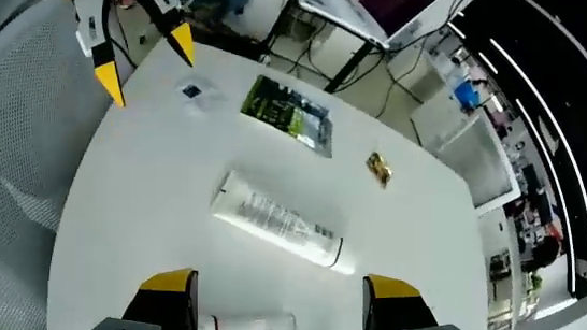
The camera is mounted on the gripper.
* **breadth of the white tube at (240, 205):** 1.6 in
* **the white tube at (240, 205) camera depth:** 9.3 in
